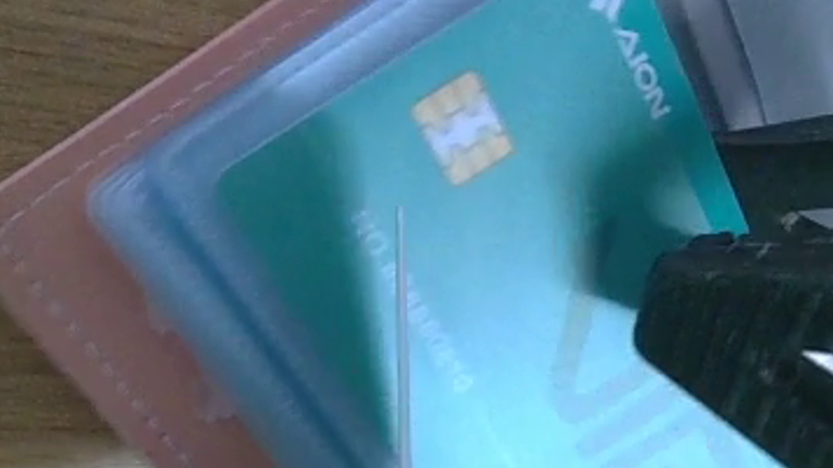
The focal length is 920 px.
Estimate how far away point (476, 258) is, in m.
0.111
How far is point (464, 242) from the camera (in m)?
0.110
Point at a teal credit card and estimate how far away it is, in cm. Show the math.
Pixel: (539, 143)
Edges: (370, 416), (735, 202)
Size in pixels = √((735 − 370)² + (416 − 202)²) = 423 px
Real size ≈ 5.4 cm
Depth = focal length × real size / size in pixels = 920 × 5.4 / 423 = 11.7 cm
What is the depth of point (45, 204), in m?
0.101
